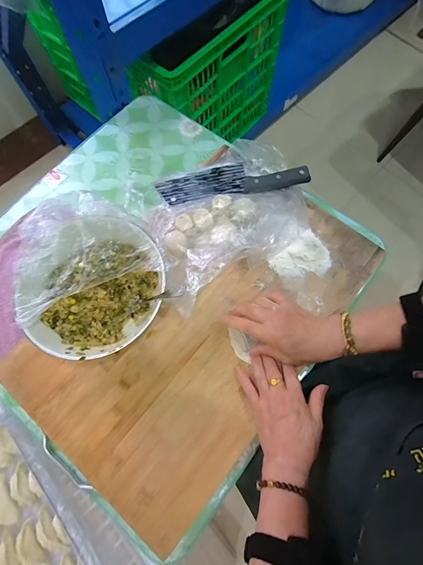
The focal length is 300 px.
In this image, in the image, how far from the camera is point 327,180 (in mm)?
1192

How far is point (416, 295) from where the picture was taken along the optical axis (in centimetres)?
33.9

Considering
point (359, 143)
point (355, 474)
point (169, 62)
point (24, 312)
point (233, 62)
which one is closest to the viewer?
point (355, 474)

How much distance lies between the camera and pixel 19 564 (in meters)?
0.450

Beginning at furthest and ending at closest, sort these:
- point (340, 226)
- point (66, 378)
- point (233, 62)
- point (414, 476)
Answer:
point (233, 62)
point (340, 226)
point (66, 378)
point (414, 476)

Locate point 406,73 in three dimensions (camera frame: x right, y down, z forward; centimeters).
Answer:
(85.9, -92.1, 130.4)

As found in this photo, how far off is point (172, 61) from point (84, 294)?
587 millimetres

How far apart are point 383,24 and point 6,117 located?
5.297 feet

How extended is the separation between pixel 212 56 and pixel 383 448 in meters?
0.818

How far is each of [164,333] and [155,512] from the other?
9.16 inches

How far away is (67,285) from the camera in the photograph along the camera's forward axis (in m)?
0.407

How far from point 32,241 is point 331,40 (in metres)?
1.596

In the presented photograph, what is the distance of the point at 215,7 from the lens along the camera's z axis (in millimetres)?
649

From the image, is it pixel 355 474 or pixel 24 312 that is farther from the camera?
pixel 24 312

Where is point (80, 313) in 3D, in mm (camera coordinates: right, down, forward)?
(-189, 45, 425)

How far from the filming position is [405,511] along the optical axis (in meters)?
0.221

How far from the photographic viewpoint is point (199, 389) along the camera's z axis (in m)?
0.436

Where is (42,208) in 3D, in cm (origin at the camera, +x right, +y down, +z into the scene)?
(-23.6, -10.3, 41.3)

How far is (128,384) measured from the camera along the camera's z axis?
436mm

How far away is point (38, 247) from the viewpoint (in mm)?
406

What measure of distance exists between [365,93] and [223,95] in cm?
84.0

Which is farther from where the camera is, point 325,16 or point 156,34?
point 325,16
